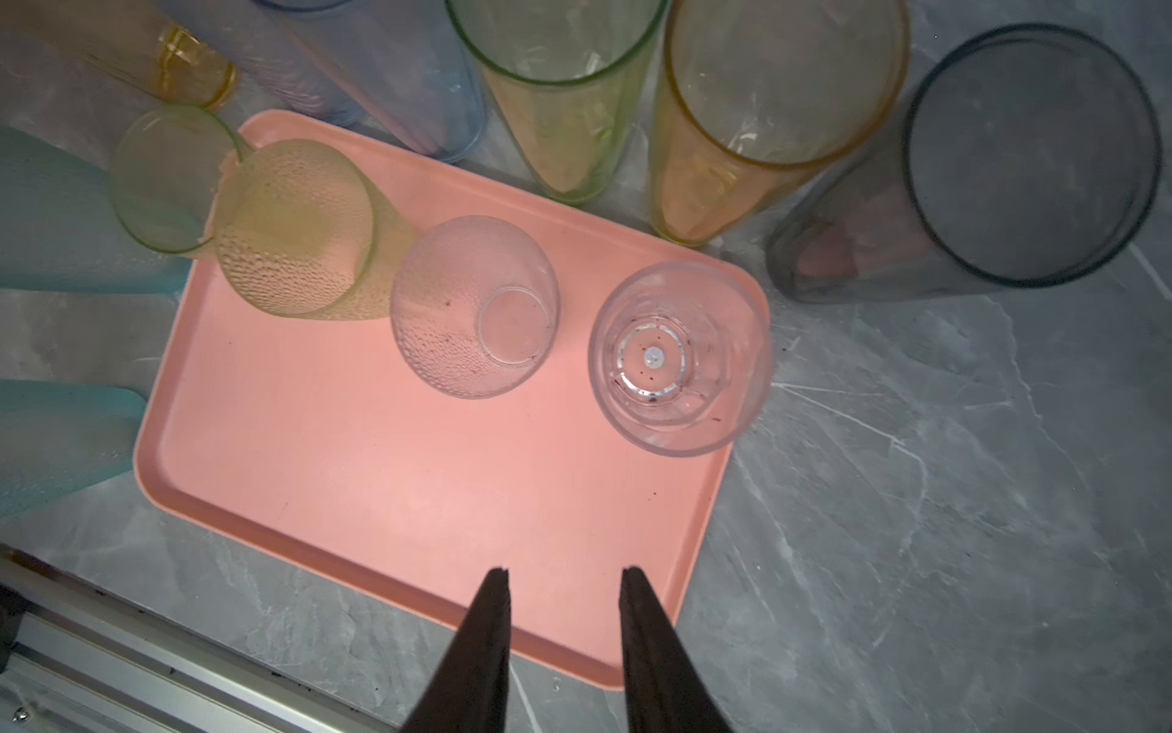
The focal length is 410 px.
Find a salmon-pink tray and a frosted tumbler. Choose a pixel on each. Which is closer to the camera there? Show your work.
Salmon-pink tray: pixel (400, 487), depth ≈ 28.4 cm
Frosted tumbler: pixel (571, 82), depth ≈ 14.3 cm
Compare the depths: 14.3 < 28.4
Answer: frosted tumbler
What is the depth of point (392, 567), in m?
0.284
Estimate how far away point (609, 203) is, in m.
0.284
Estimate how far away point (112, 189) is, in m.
0.212
